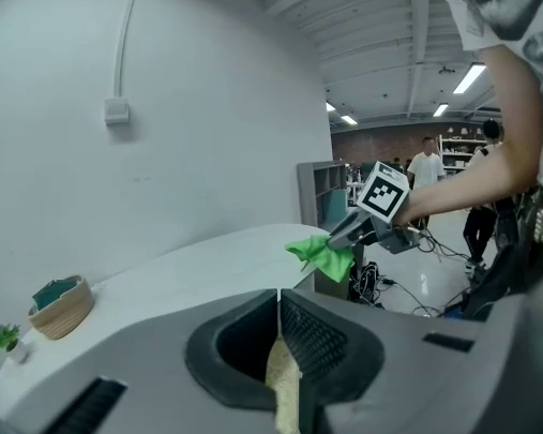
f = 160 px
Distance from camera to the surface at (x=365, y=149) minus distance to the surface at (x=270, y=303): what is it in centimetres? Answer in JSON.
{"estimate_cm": 439.1}

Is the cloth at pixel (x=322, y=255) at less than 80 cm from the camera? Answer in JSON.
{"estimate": true}

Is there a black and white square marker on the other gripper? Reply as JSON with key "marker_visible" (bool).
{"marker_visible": true}

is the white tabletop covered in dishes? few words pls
No, it isn't.

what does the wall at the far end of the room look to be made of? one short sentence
It looks like it's made of brick.

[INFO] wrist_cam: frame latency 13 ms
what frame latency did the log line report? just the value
13 ms

